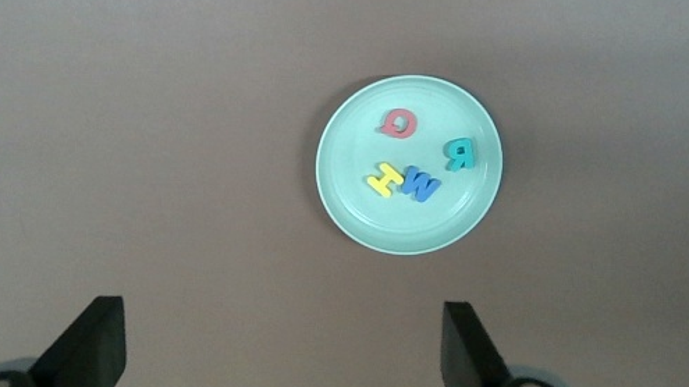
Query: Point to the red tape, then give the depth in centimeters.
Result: The camera can't see the red tape from here.
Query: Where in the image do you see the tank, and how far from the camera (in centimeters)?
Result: I can't spot any tank.
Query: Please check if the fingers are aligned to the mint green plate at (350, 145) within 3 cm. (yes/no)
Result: no
